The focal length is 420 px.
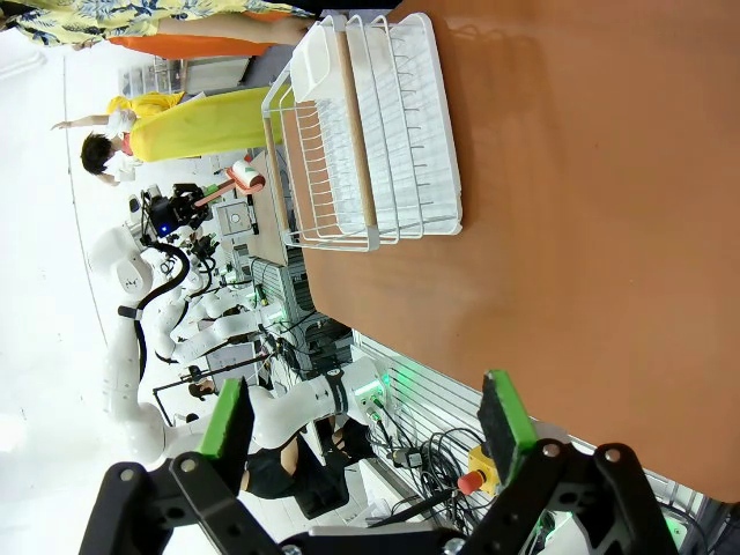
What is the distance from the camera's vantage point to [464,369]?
2.075ft

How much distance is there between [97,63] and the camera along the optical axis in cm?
272.4

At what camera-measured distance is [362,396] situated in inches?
43.53

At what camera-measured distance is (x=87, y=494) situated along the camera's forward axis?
2828 millimetres

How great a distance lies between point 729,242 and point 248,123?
1798 millimetres

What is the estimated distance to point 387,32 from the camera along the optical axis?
1.633 feet

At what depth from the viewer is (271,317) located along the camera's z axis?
8.153 ft

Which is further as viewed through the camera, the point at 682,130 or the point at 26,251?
the point at 26,251

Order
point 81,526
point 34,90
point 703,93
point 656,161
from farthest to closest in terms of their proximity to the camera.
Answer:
point 81,526 > point 34,90 > point 656,161 > point 703,93

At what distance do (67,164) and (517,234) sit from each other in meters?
3.628

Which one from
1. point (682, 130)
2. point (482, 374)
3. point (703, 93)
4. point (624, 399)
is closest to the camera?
point (703, 93)

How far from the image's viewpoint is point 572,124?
35.5 cm

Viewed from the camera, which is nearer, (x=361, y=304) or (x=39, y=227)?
(x=361, y=304)

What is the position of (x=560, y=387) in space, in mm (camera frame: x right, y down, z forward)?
(226, 122, 454)

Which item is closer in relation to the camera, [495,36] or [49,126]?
[495,36]

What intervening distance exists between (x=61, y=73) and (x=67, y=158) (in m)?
0.827

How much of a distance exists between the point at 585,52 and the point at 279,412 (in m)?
0.977

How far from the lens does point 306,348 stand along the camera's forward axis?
7.352 ft

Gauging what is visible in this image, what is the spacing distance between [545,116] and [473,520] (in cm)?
86.6

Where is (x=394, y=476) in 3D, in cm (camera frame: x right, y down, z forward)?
(7.8, 62.3, 126.7)

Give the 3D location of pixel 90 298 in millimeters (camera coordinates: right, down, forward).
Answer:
(-2299, 108, 2903)

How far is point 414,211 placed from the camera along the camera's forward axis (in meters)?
0.653

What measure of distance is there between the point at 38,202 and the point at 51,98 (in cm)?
91.9
